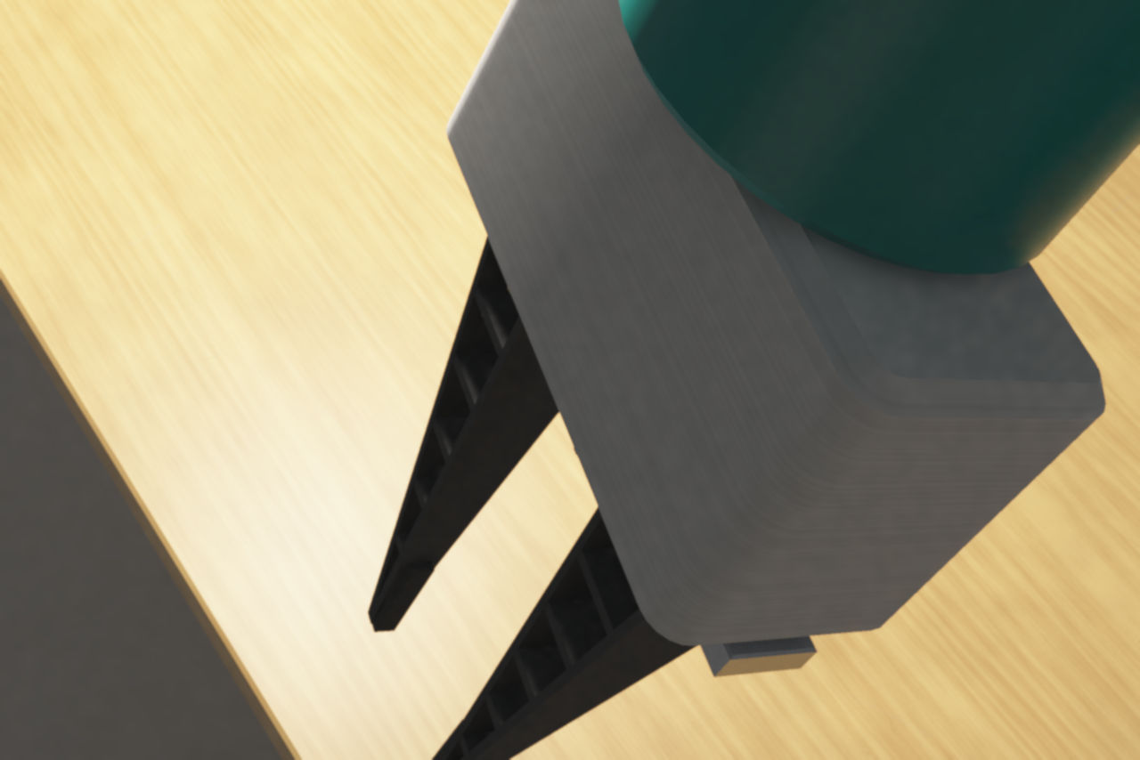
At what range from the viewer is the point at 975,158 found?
19.2 centimetres

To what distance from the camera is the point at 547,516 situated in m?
0.710

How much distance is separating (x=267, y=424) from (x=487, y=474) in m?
0.420

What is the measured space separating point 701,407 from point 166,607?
137.8 cm

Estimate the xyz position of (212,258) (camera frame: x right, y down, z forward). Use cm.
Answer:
(-17.3, -5.9, 77.0)

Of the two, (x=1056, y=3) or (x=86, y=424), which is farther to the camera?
(x=86, y=424)

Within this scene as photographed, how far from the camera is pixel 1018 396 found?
203 mm

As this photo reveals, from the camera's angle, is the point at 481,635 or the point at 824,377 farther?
the point at 481,635

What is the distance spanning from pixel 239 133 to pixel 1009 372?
26.25 inches

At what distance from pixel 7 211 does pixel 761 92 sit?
0.650 m

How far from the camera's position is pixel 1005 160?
0.192 metres

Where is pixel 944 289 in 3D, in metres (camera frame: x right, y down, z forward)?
(0.049, -0.012, 0.210)

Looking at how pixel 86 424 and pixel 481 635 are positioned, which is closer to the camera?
pixel 481 635

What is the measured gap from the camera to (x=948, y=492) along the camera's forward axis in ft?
0.704

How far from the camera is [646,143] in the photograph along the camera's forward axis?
0.228 m

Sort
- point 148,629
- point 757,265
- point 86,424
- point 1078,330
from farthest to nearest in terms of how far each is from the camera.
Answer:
point 148,629, point 1078,330, point 86,424, point 757,265

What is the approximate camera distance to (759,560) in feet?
0.696

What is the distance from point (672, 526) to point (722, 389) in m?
0.022

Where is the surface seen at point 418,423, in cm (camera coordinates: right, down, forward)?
(-7.0, 2.0, 73.0)

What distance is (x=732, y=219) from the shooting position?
211 mm

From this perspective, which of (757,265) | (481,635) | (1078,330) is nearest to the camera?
(757,265)

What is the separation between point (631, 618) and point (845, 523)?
0.170 feet

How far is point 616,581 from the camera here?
264 mm
